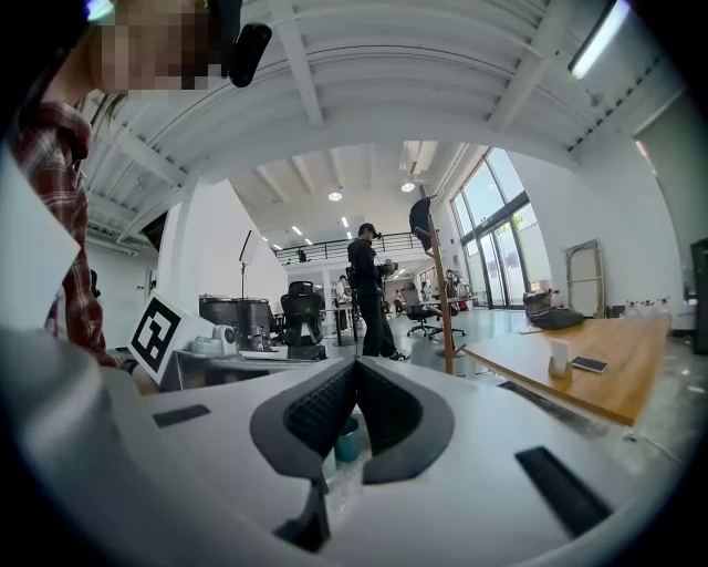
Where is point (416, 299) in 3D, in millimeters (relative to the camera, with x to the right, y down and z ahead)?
(1299, 467, 3518)

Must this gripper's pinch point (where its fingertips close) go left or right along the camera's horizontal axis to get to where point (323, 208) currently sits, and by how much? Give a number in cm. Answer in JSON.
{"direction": "left", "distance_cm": 130.7}

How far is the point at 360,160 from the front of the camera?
15.033 feet

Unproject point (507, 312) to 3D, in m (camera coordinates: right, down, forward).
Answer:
(4.005, 0.926, 3.530)

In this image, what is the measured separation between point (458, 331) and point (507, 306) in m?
2.479

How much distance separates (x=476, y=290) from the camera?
17.443 ft

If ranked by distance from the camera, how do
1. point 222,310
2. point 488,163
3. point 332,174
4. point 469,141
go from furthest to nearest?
point 332,174
point 488,163
point 222,310
point 469,141

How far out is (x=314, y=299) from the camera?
2086mm

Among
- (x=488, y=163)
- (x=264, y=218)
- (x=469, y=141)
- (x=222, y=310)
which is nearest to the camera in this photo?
(x=469, y=141)

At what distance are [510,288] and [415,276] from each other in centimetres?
330.5

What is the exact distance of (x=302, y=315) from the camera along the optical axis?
2.021m

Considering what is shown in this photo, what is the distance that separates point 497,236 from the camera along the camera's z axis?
3.962 m

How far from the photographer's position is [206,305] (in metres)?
1.588

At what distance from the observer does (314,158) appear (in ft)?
14.109

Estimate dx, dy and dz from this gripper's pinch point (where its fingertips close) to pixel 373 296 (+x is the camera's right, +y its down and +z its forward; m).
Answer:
(0.180, 0.138, 1.643)

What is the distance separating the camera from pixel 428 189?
609.3cm

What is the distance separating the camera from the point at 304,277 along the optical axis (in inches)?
253.76

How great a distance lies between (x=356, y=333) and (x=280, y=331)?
180.8 cm

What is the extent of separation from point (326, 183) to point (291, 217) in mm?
2008

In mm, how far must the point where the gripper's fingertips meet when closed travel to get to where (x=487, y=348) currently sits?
1143

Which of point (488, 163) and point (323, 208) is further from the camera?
point (323, 208)

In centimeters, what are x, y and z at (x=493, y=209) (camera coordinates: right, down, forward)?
(396.3, -197.7, 384.6)

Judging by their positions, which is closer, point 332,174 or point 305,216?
point 332,174

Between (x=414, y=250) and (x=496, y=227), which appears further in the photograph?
(x=414, y=250)

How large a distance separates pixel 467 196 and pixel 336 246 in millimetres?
5330

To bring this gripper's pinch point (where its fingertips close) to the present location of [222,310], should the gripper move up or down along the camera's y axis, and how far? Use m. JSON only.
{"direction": "down", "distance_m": 0.371}

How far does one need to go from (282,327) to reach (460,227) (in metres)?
6.999
